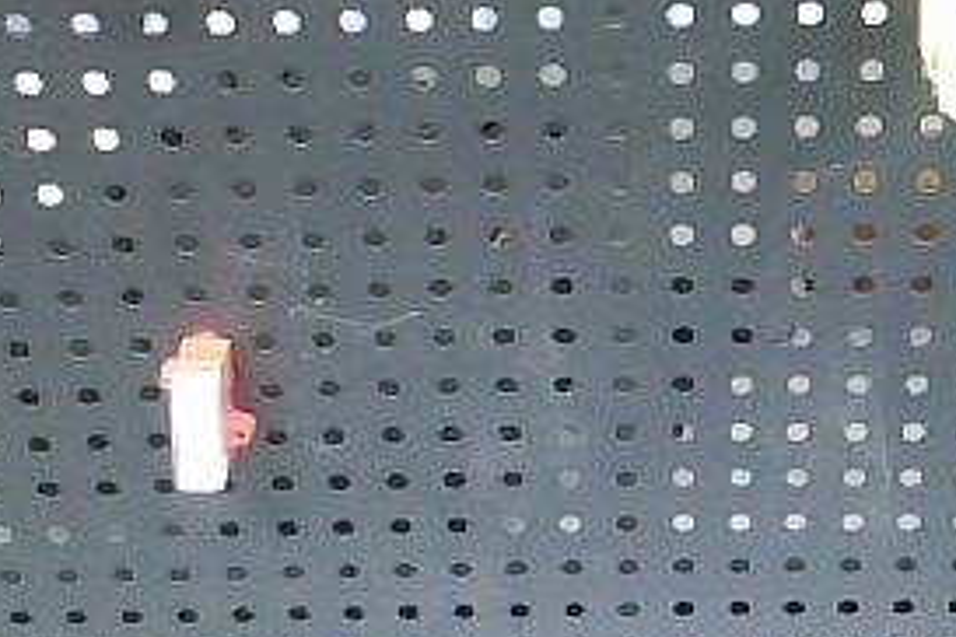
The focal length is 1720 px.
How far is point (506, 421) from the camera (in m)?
0.47
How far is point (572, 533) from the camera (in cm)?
48.7
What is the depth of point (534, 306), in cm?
45.6
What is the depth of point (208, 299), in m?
0.45
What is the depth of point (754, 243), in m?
0.45
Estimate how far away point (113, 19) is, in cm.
41.2
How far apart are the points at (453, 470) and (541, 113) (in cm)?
11.4
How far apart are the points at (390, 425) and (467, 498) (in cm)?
3.2
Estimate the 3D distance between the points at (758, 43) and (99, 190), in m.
0.17
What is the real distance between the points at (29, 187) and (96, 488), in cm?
9.7
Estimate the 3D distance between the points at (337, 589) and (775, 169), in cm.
18.4
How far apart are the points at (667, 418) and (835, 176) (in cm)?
8.7
